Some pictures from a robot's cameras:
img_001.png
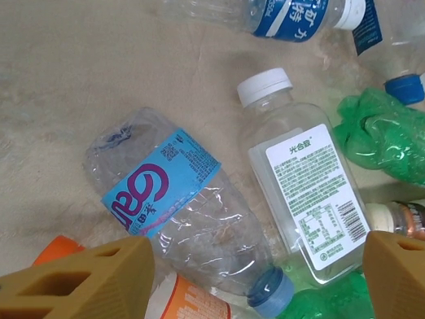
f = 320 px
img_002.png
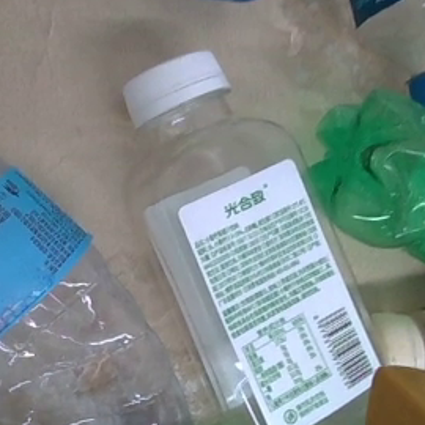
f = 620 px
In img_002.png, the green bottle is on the right.
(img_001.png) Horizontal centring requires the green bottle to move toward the left.
